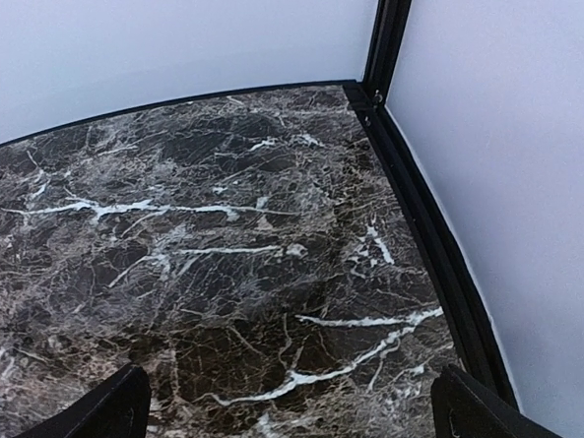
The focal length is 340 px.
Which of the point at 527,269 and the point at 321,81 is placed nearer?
the point at 527,269

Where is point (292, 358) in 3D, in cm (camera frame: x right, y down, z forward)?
(0.1, 9.9, 22.7)

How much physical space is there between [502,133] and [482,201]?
6.9 centimetres

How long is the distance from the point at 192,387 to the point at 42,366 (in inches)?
5.22

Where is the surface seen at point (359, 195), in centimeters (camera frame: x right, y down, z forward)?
(6.3, -2.2, 30.8)

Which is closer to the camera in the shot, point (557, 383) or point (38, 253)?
point (557, 383)

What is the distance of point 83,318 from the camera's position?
232 millimetres

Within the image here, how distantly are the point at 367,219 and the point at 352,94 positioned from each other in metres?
0.202

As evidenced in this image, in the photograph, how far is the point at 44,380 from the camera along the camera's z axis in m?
0.199

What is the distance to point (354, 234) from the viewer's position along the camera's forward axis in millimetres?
284

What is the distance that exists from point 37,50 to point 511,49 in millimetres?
491

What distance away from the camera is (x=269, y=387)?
215 mm

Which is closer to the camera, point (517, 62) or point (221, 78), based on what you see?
point (517, 62)

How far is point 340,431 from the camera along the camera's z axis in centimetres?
19.8

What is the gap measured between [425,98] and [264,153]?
199mm

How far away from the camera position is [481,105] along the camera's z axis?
0.266m

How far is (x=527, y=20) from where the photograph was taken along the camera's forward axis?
183 millimetres

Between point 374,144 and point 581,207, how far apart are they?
233mm

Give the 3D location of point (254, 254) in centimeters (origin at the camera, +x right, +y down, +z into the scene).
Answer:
(-3.0, 2.9, 27.2)

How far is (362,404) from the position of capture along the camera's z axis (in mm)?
209

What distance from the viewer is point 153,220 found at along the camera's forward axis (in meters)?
0.285

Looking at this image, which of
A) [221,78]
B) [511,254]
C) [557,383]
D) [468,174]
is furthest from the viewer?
[221,78]

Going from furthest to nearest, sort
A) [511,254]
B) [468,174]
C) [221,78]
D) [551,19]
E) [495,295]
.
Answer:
[221,78] → [468,174] → [495,295] → [511,254] → [551,19]
